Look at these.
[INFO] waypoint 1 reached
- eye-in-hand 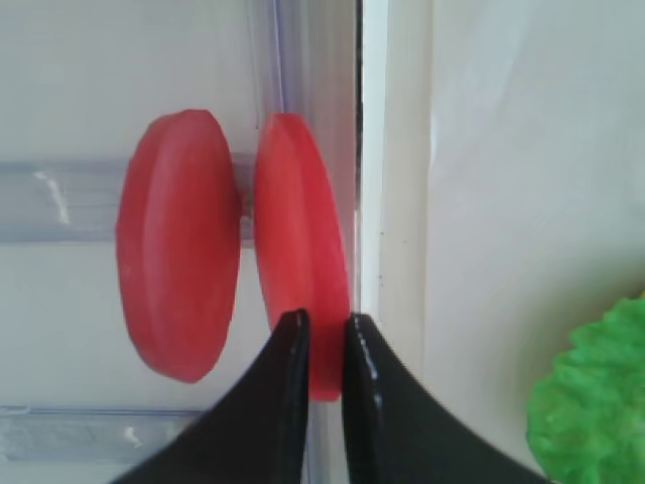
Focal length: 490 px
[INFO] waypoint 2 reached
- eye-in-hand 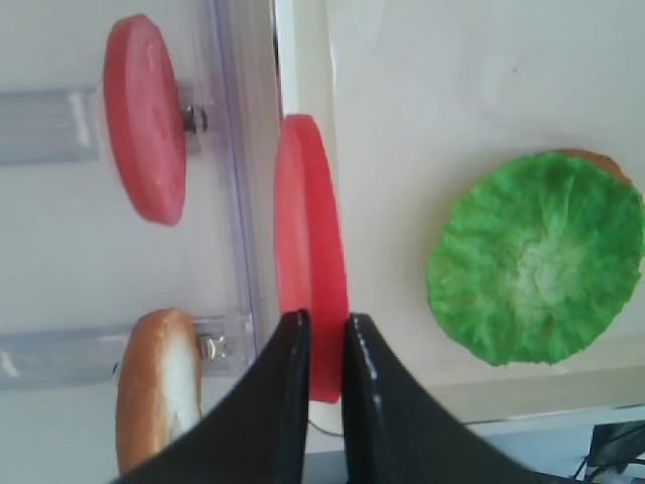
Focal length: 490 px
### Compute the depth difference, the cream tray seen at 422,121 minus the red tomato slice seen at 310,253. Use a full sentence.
The cream tray seen at 422,121 sits deeper in the scene than the red tomato slice seen at 310,253, by 14.4 centimeters.

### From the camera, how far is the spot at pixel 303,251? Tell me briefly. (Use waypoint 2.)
The depth of the spot at pixel 303,251 is 10.8 centimeters.

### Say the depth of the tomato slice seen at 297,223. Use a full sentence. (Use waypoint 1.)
The tomato slice seen at 297,223 sits 11.2 centimeters from the camera.

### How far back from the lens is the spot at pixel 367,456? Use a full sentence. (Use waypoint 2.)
The distance between the lens and the spot at pixel 367,456 is 7.3 centimeters.

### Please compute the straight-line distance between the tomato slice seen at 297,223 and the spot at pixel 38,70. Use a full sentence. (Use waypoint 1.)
From the tomato slice seen at 297,223 to the spot at pixel 38,70 it is 13.1 centimeters.

